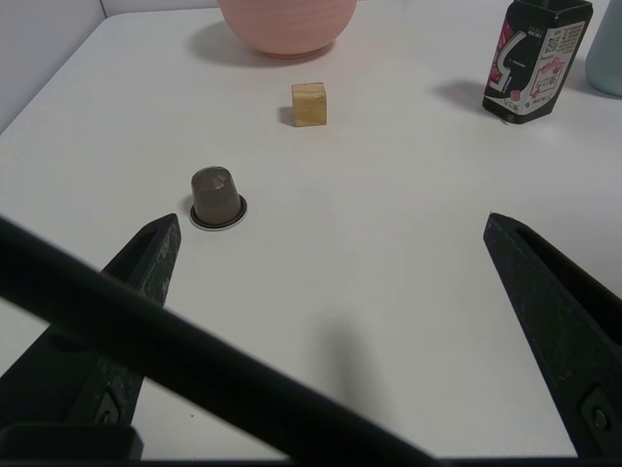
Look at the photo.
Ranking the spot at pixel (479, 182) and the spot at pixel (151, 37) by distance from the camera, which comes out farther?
spot at pixel (151, 37)
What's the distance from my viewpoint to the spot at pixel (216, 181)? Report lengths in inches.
9.4
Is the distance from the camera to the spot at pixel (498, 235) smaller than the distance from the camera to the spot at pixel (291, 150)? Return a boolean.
true
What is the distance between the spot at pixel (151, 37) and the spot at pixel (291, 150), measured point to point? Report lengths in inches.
11.7
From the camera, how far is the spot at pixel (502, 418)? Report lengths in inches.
6.6
